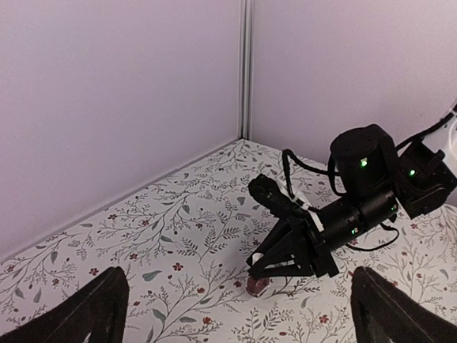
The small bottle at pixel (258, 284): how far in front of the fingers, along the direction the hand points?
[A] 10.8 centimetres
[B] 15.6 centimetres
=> B
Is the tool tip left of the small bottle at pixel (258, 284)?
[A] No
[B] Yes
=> B
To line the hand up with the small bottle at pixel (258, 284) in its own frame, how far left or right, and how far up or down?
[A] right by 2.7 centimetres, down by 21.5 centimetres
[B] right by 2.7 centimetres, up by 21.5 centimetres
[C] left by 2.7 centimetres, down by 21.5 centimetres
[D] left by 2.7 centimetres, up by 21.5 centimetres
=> A
